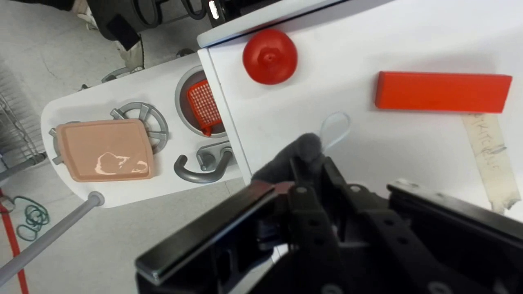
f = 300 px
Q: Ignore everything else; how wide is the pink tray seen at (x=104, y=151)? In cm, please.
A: 15.0
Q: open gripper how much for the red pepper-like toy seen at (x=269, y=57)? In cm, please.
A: 3.8
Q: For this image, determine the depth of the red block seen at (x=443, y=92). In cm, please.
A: 23.0
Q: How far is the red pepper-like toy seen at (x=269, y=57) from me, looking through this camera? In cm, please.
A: 20.8
